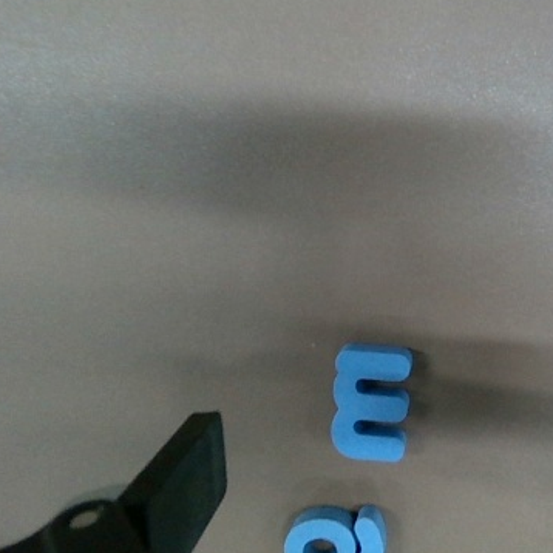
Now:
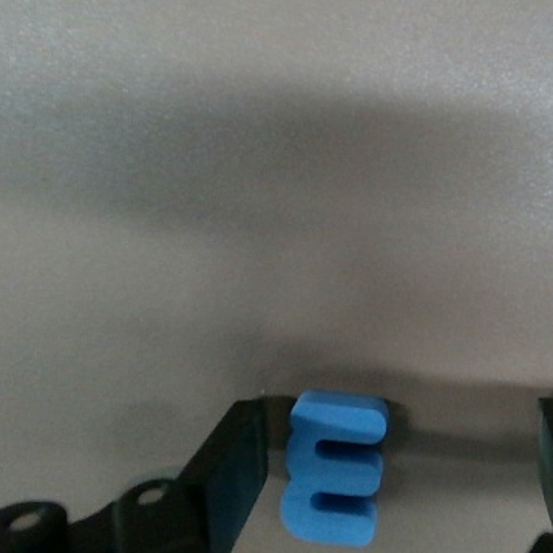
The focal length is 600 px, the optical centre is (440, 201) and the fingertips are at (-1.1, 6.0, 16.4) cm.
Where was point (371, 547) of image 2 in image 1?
[403, 463]
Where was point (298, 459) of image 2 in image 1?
[343, 394]
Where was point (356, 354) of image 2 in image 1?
[385, 314]
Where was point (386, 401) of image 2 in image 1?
[410, 349]
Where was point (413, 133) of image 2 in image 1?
[421, 138]
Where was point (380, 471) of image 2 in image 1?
[407, 404]
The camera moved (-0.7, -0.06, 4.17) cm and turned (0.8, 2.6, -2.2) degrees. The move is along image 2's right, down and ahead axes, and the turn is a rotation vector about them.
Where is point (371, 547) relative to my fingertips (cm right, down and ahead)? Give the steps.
In image 1: (403, 463)
Lens distortion: small
With the camera's turn undone = (403, 463) rotated by (-0.8, -2.6, 2.2) degrees = (365, 472)
Disparity in y = 472 - 547 = -75 px
Pixels from centre = 472 - 201 = 271 px
Depth = (focal length · move down - pixels from centre · move ahead) / disparity = (600 · (-0.06) - 271 · 4.17) / (-75) = (-36 - 1130.07) / (-75) = -1166.07 / (-75) = 15.5 cm
Right of the camera = (x - centre x) · depth / focal length = (371 - 440) · 15.5 / 600 = -1.8 cm
Down from the camera = (y - centre y) · depth / focal length = (547 - 201) · 15.5 / 600 = 8.9 cm
From the fingertips = (right, down, depth) - fingertips = (-1.8, 8.9, 15.5) - (-1.1, 6.0, 16.4) = (-0.7, 2.9, -0.9) cm
Between the fingers? no
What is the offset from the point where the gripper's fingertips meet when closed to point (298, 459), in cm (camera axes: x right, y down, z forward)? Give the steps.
In image 1: (343, 394)
Lens distortion: small
With the camera's turn undone = (343, 394) rotated by (-0.8, -2.6, 2.2) degrees = (307, 401)
Disparity in y = 401 - 459 = -58 px
Pixels from centre = 401 - 201 = 200 px
Depth = (focal length · move down - pixels from centre · move ahead) / disparity = (600 · (-0.06) - 200 · 4.17) / (-58) = (-36 - 834) / (-58) = -870 / (-58) = 15.0 cm
Right of the camera = (x - centre x) · depth / focal length = (298 - 440) · 15.0 / 600 = -3.5 cm
Down from the camera = (y - centre y) · depth / focal length = (459 - 201) · 15.0 / 600 = 6.5 cm
From the fingertips = (right, down, depth) - fingertips = (-3.5, 6.5, 15.0) - (-1.1, 6.0, 16.4) = (-2.4, 0.5, -1.4) cm
Between the fingers? maybe
